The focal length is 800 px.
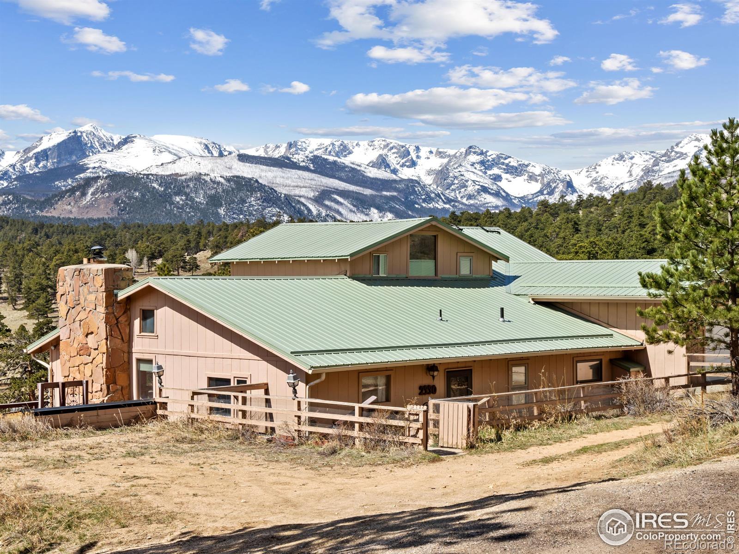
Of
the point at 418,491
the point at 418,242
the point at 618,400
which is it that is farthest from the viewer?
the point at 418,242

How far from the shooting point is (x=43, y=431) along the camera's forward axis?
2028 cm

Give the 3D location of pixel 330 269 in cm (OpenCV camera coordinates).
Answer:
(-148, -27, 3048)

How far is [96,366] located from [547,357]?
48.0 feet

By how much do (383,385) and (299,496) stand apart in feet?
28.7

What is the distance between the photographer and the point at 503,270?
3478cm

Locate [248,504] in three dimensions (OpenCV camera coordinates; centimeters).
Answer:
(-206, 389, 1371)

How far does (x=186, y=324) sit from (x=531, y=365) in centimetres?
1100

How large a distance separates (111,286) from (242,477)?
12.2 metres

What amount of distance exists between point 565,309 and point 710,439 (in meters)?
16.1

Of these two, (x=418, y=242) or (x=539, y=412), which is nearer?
(x=539, y=412)

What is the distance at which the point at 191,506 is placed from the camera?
1359 centimetres

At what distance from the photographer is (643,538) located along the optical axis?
965cm

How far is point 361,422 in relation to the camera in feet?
61.4

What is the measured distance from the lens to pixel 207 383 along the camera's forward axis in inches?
929

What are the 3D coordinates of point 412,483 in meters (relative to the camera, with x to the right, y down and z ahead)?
(0.81, 3.91, 15.23)

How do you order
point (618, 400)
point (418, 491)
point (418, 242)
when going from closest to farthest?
point (418, 491), point (618, 400), point (418, 242)

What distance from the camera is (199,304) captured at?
23172 mm

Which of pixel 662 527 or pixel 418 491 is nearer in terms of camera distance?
pixel 662 527

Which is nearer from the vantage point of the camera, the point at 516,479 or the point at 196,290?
the point at 516,479

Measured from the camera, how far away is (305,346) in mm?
21469

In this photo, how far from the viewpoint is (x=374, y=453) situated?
59.3 ft

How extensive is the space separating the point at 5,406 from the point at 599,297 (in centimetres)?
2118
